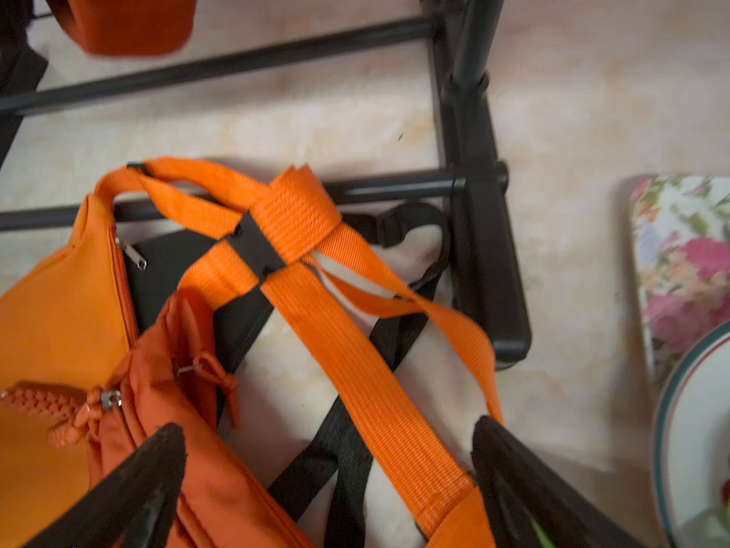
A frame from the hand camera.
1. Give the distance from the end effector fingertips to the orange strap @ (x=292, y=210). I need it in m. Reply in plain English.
Straight-line range from the fingertips to the orange strap @ (x=292, y=210): 0.121 m.
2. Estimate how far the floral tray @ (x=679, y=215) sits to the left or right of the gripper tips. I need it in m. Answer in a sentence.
Measured sideways from the fingers, the position of the floral tray @ (x=679, y=215) is 0.239 m to the right.
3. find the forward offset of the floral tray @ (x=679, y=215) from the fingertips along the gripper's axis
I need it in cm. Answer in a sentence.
The along-axis distance from the fingertips to the floral tray @ (x=679, y=215) works out to 14.1 cm.
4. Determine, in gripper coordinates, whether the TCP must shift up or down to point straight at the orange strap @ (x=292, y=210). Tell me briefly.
The gripper should go up.
